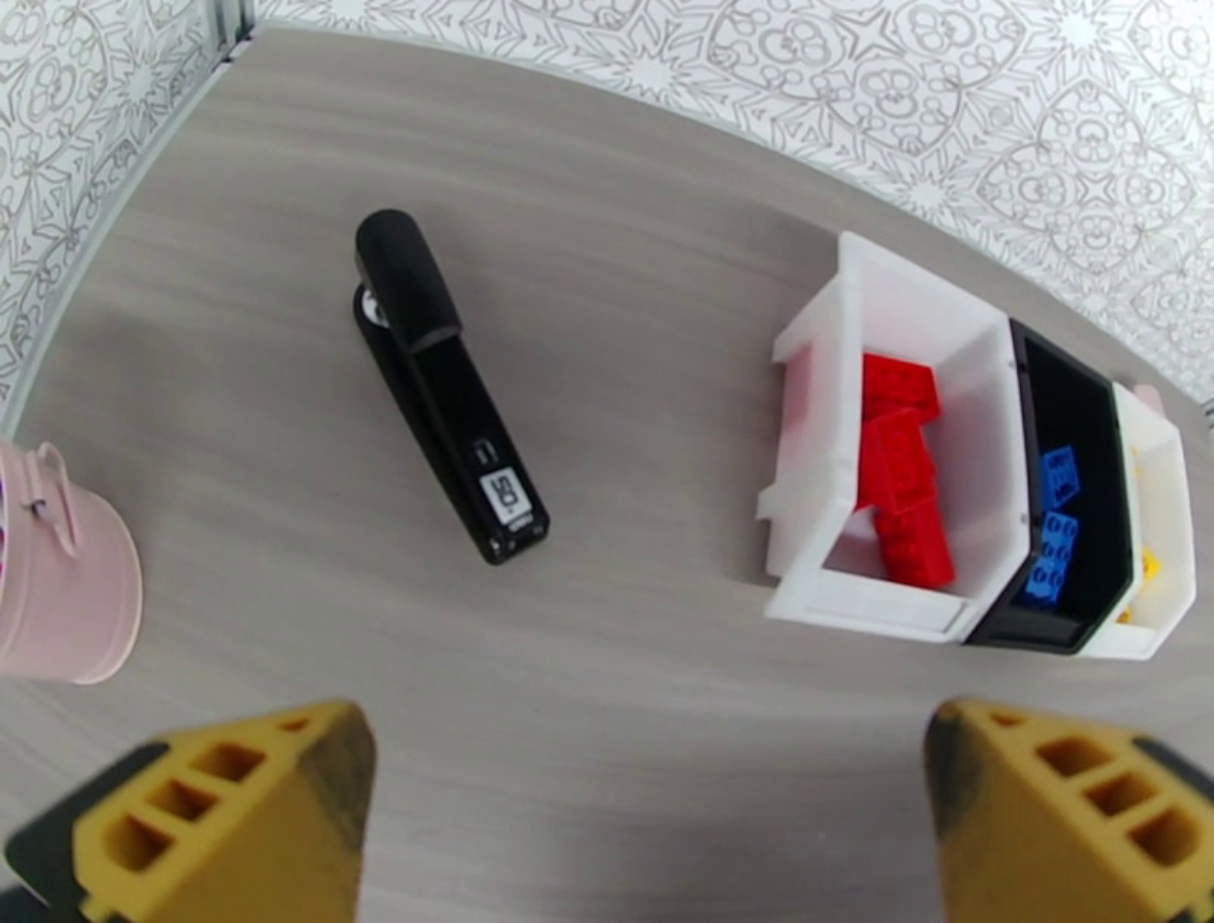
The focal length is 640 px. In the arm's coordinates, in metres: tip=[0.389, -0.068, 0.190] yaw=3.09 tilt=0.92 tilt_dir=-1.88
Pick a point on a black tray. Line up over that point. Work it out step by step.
Black tray: at (1073, 398)
Going straight down, the gripper lands at: (509, 710)
Error right in the picture ≈ 0.342 m
Error up in the picture ≈ 0.170 m
Picture right, in the arm's axes = (cos(yaw), sin(yaw)) = (cos(3.09), sin(3.09)) = (-0.999, 0.052)
Picture up, in the arm's axes = (-sin(yaw), cos(yaw)) = (-0.052, -0.999)
Move = error right × picture right + error up × picture up = 0.342 × (-0.999, 0.052) + 0.170 × (-0.052, -0.999) = (-0.350, -0.152) m
Target = tip + move = (0.389, -0.068) + (-0.350, -0.152) = (0.039, -0.220) m
Length of the move = √((-0.350)² + (-0.152)²) = 0.382 m
Lined up before the move (within 0.02 m)? 0.382 ≥ 0.02, so no
